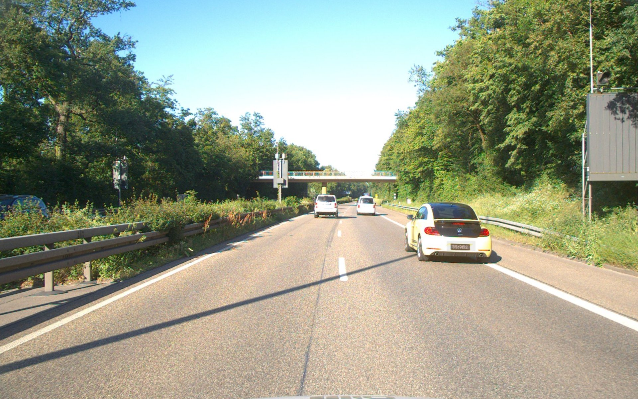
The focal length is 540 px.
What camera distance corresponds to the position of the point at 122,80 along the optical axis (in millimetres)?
40917

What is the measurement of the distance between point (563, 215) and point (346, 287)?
1108 centimetres

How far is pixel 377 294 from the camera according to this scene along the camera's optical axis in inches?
348

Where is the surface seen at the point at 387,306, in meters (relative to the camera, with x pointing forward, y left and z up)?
(7.85, -0.93, -1.53)

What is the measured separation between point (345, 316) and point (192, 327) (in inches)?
77.7

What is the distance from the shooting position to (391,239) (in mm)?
20448

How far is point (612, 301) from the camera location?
340 inches

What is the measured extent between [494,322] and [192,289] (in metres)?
4.81

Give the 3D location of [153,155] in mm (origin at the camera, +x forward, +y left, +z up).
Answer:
(64208, 20504, 4609)

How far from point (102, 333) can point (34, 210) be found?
567 centimetres

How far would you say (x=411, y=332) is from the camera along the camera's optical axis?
6.25 metres

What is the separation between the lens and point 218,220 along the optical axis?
62.9ft

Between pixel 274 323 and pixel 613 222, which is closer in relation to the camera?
pixel 274 323

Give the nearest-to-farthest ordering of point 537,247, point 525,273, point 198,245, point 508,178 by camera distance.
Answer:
point 525,273 → point 198,245 → point 537,247 → point 508,178

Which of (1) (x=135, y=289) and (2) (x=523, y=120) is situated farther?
(2) (x=523, y=120)

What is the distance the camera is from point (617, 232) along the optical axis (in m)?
14.0

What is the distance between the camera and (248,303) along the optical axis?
306 inches

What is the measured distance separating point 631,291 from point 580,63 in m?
12.5

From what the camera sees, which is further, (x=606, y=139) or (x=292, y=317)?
(x=606, y=139)

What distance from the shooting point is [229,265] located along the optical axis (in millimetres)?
12098

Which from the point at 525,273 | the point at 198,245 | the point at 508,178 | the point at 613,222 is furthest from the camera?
the point at 508,178

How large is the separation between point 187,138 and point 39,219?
181ft

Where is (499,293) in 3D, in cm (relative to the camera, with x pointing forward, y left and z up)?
(901, -295, -156)
